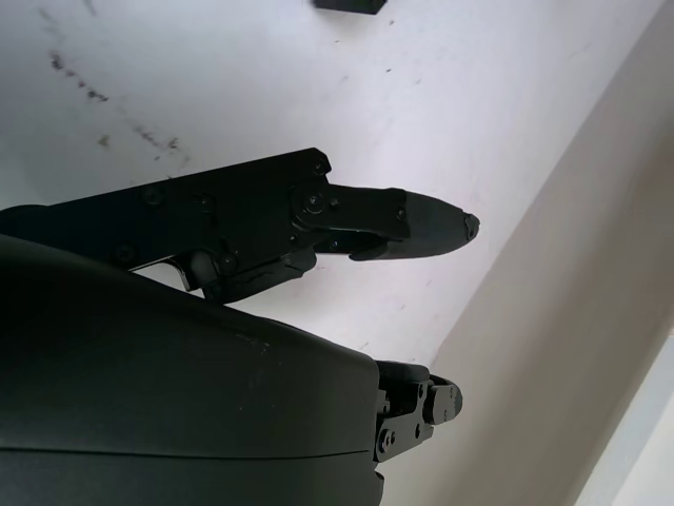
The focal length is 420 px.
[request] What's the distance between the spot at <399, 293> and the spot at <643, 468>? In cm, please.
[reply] 40.2 centimeters
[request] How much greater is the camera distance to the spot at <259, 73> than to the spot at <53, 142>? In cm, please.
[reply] 5.3 centimeters
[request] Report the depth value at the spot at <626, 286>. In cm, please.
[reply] 65.8 centimeters
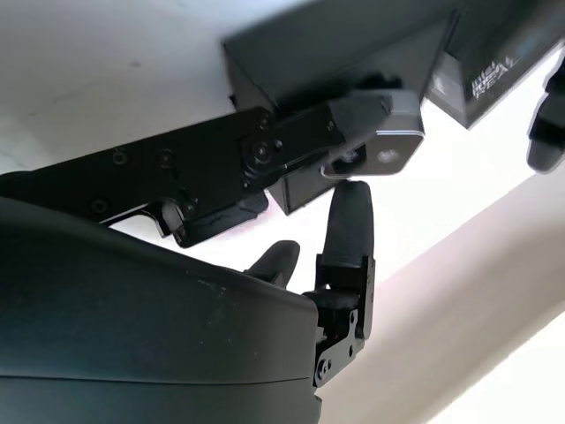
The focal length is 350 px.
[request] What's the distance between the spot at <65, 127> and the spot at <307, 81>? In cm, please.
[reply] 8.9 centimeters
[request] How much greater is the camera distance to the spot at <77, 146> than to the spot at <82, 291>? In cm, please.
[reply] 8.5 centimeters
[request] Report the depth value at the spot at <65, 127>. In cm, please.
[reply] 12.5 centimeters
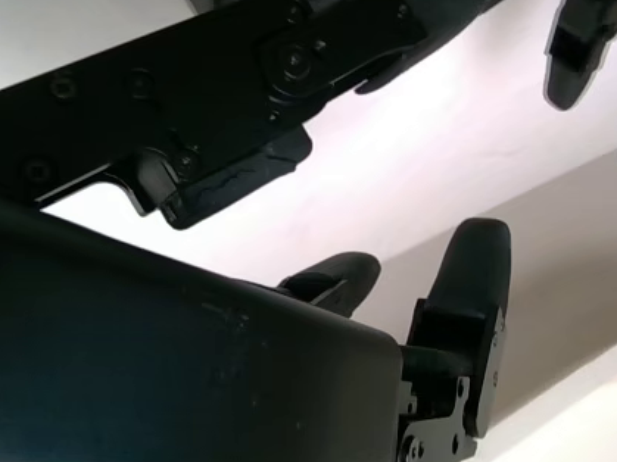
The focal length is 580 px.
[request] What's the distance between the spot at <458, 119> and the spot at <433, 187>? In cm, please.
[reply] 13.2 centimeters
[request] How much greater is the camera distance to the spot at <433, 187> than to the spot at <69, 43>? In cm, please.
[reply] 38.9 centimeters
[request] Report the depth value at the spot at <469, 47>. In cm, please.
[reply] 39.9 centimeters
